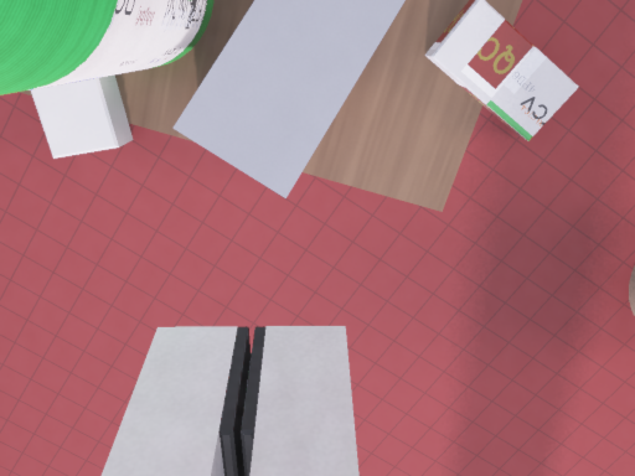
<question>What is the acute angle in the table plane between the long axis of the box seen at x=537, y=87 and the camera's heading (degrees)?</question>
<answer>56°.</answer>
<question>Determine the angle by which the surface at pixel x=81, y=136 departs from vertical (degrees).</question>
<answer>90°.</answer>
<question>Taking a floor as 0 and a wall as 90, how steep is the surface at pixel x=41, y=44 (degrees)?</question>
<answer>61°.</answer>
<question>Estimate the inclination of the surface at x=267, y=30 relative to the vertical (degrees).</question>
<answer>65°.</answer>
